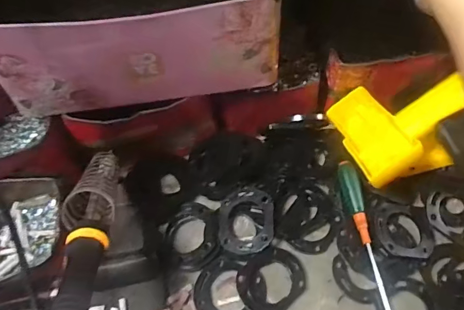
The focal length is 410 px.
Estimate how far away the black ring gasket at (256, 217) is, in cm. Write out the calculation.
Endpoints: (246, 187), (246, 256)
Physical size ≈ 6.2 cm
Size in pixels = 256 - 187 = 69 px
Depth = focal length · physical size / size in pixels = 410 · 6.2 / 69 = 36.8 cm
